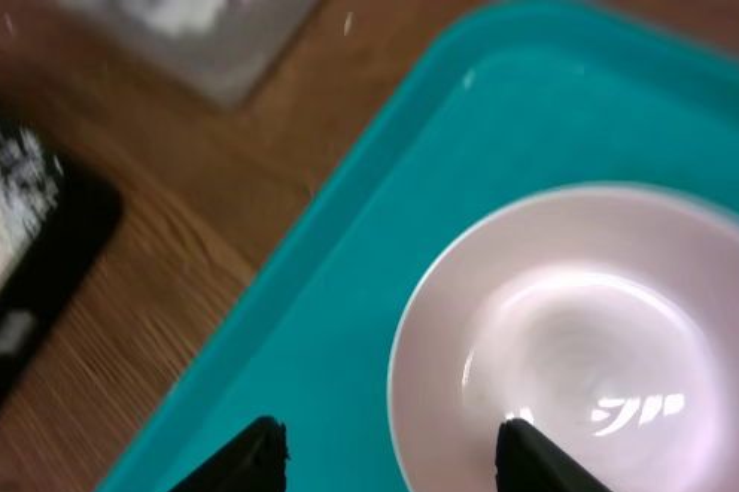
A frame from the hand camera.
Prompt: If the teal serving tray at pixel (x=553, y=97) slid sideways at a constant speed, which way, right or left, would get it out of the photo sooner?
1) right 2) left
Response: 1)

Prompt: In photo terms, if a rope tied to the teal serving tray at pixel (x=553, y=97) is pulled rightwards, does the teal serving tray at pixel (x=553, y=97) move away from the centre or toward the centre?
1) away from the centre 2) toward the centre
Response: 1)

